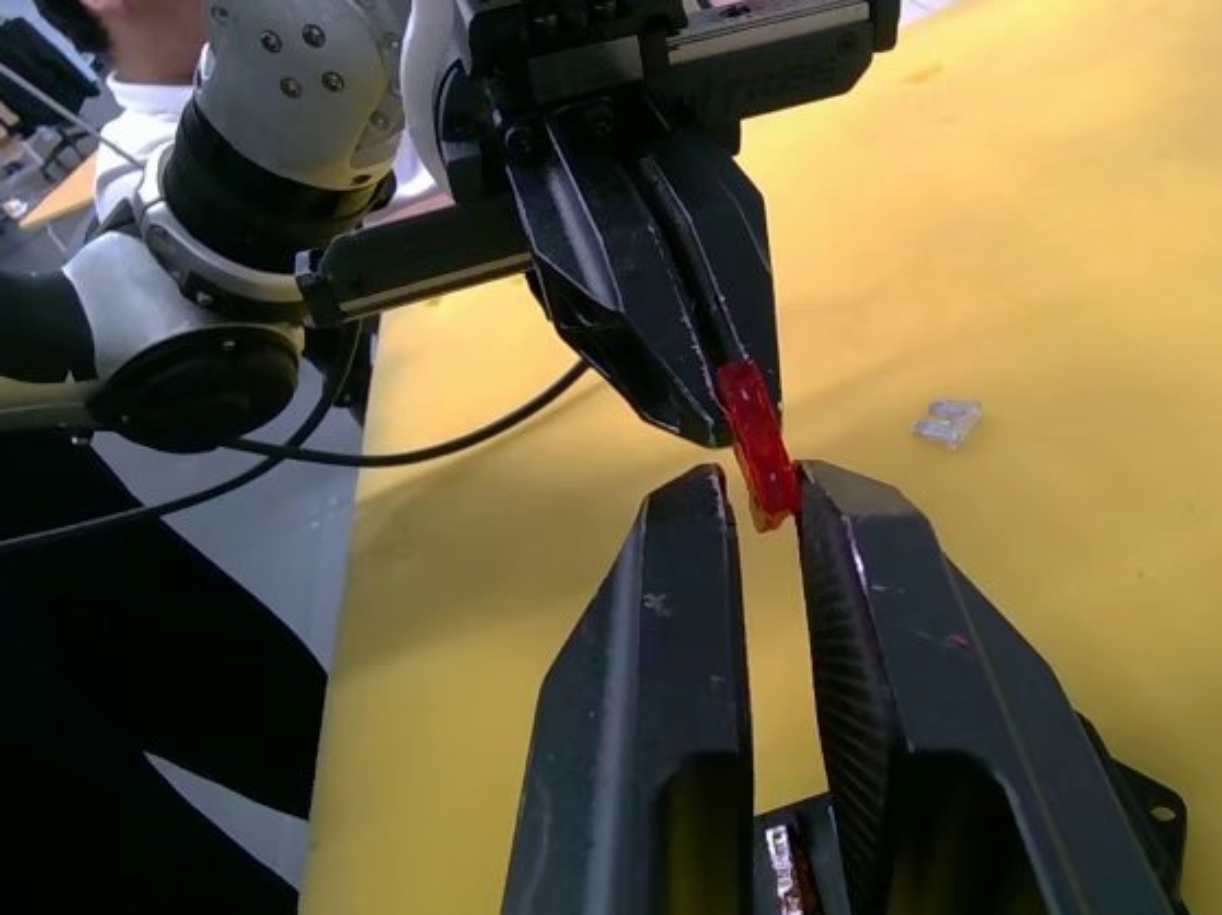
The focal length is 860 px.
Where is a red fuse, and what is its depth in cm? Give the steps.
Pixel: (754, 443)
Edge pixels: (738, 361), (783, 519)
Size in pixels = sqrt((783 - 738)^2 + (519 - 361)^2) = 164 px
Physical size: about 1.9 cm
Depth = focal length * physical size / size in pixels = 860 * 1.9 / 164 = 10.0 cm
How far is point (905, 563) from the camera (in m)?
0.07
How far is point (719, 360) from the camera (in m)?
0.11
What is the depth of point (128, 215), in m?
0.28
